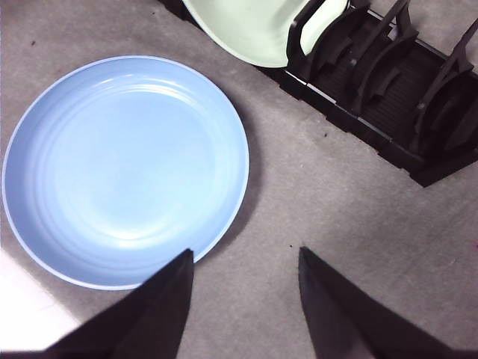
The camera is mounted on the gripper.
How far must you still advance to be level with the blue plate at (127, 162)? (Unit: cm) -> About 18.0 centimetres.
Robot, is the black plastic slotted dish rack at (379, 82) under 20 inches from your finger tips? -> Yep.
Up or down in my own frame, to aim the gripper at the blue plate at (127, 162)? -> Down.
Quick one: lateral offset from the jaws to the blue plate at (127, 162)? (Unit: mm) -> Left: 105 millimetres.
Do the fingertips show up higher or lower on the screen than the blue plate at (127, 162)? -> Lower.
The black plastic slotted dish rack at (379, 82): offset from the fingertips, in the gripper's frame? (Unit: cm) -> Right: 12.3 centimetres, then up: 4.2 centimetres, then forward: 21.8 centimetres.
